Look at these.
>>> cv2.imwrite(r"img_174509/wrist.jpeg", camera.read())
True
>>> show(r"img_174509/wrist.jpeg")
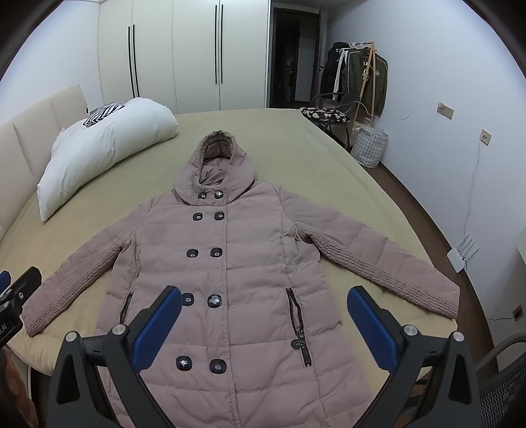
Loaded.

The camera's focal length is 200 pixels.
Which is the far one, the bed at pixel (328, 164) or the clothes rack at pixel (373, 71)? the clothes rack
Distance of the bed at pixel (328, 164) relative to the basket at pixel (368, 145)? around 1375 millimeters
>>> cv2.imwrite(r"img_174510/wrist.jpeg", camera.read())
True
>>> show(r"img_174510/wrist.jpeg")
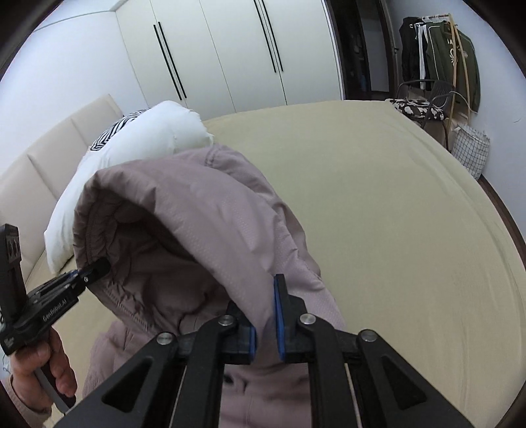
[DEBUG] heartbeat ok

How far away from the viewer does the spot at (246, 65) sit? around 1267 millimeters
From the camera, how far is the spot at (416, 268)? around 223 millimeters
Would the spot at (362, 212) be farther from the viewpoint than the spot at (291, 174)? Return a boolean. false
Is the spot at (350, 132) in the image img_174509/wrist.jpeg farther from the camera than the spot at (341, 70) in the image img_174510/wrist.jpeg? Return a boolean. true
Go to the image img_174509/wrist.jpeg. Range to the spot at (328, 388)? around 214 millimeters
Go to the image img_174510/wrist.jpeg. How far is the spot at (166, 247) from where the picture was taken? around 188 millimeters
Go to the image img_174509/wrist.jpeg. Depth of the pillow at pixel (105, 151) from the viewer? around 651 millimeters
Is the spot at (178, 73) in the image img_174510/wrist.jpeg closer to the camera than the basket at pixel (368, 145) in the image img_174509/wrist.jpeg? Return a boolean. true
